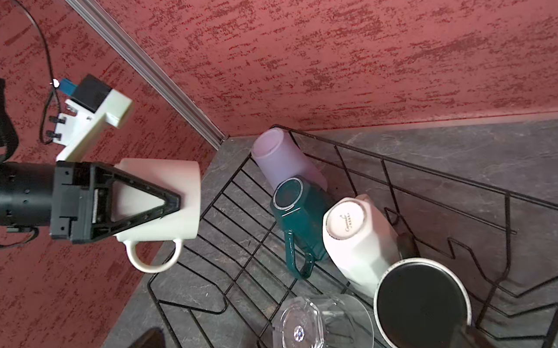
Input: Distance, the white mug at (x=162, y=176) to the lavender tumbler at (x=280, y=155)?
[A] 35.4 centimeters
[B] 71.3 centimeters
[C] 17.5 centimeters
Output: C
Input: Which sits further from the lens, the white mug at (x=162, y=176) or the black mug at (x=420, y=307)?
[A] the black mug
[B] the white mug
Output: B
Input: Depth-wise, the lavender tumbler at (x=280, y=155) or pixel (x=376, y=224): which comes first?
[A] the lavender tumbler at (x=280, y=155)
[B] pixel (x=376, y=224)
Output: B
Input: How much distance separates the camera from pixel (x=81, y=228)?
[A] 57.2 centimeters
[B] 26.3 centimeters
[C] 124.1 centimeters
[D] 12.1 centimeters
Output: B
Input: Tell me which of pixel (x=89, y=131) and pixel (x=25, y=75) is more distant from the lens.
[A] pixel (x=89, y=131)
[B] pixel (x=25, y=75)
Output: B
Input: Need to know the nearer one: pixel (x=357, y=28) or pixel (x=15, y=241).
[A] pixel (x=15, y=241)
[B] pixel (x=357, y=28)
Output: B
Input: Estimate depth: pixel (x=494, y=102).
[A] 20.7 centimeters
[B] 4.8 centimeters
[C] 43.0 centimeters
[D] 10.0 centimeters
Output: C
